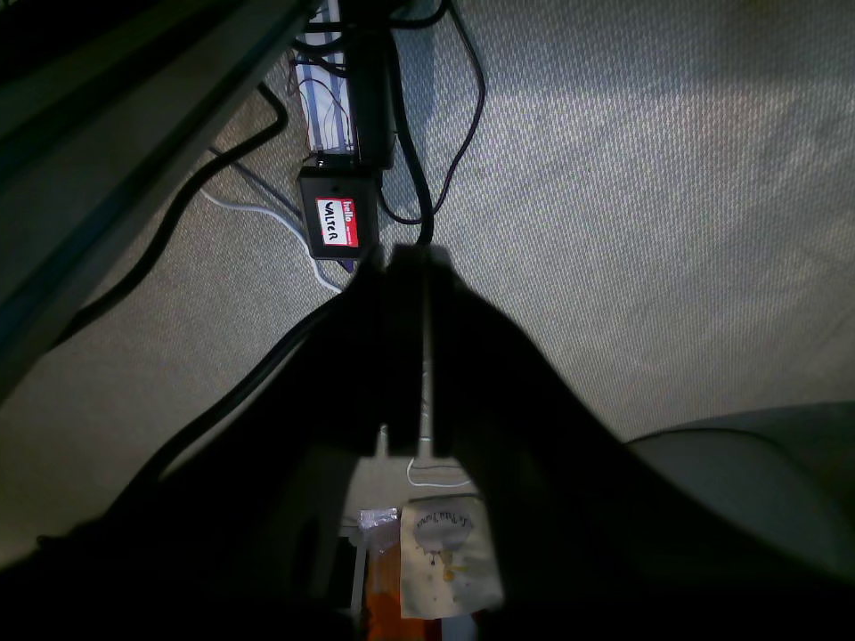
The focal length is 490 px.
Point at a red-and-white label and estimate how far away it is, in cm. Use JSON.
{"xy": [336, 223], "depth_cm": 60.1}
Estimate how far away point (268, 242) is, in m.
0.667
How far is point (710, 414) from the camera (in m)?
0.936
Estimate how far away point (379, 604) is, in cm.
126.4
